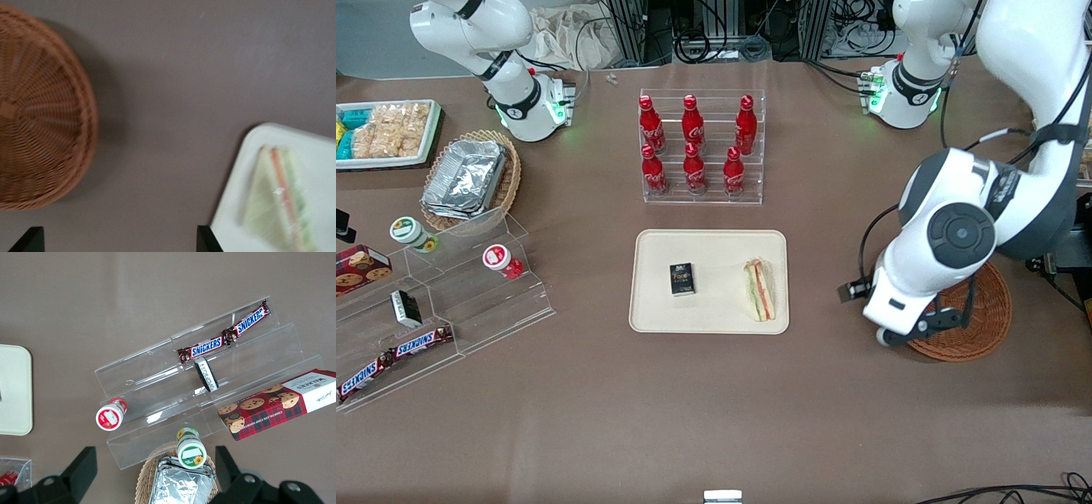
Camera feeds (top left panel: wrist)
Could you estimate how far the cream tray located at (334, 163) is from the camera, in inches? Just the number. 16.5
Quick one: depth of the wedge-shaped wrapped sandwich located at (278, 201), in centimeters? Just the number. 43.4
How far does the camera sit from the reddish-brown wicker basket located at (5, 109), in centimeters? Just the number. 39.9
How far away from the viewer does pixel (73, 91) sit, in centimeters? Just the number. 38.6
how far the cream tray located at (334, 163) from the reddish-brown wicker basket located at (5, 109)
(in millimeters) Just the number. 517
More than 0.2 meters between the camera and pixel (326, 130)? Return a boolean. true
